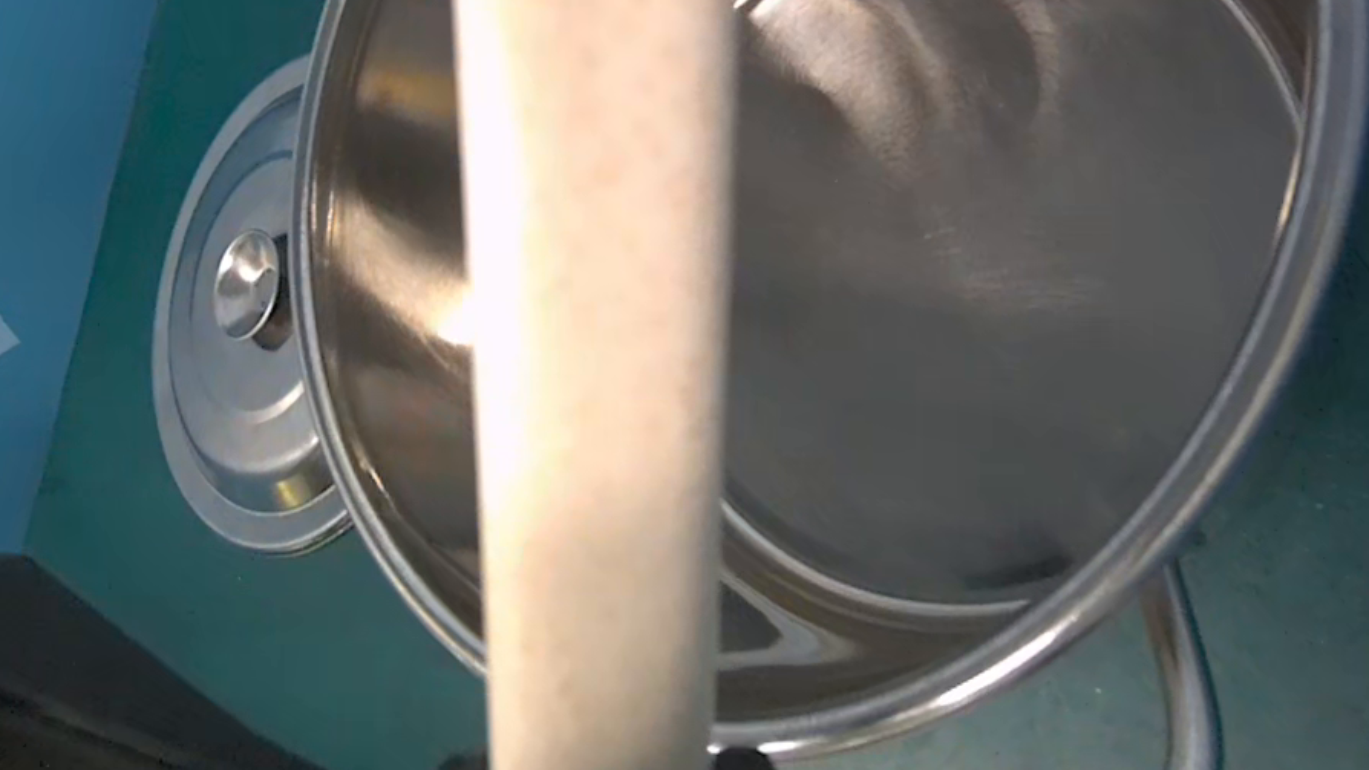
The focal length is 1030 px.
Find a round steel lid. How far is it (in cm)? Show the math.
Position in the image: (230, 388)
Opposite edges: (221, 130), (259, 550)
Span in the image = sqrt((259 - 221)^2 + (550 - 130)^2) = 422 px
Actual span ≈ 23.6 cm
Distance = focal length * actual span / span in the image = 1030 * 23.6 / 422 = 57.6 cm
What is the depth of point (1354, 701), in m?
0.27
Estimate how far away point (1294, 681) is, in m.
0.28
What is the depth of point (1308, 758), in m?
0.27
